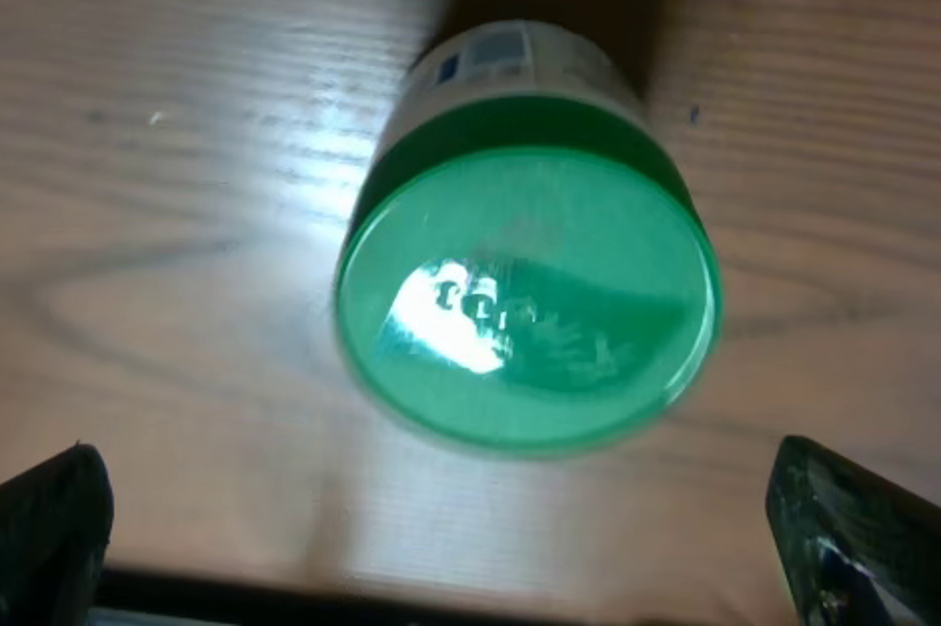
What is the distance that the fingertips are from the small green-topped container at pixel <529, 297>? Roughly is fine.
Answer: About 4 cm straight-line.
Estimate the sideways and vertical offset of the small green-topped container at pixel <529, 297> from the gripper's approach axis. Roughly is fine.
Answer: Shift 2 cm right and 2 cm up.
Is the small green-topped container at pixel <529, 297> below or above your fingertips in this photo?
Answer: The small green-topped container at pixel <529, 297> appears above the fingertips in the photo.
